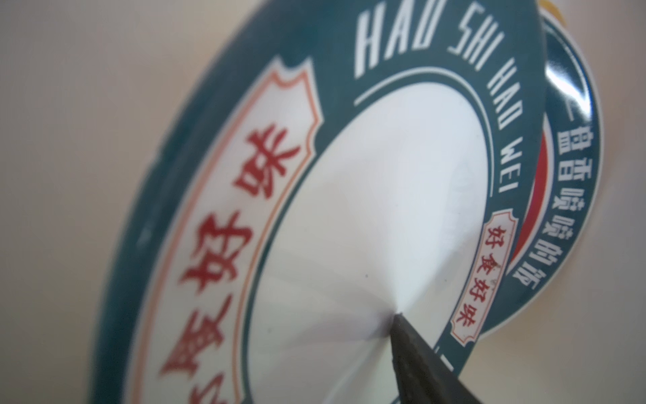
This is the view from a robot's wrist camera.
Input: How much should the hand move in the plane perpendicular to the gripper's axis to point right at the dark-rimmed white plate at pixel <366, 209>, in cm? Use signs: + is right and down.
Output: 2, -5
Input: How much distance separates the camera from the dark-rimmed white plate at pixel <366, 209>, in cm?
Output: 8
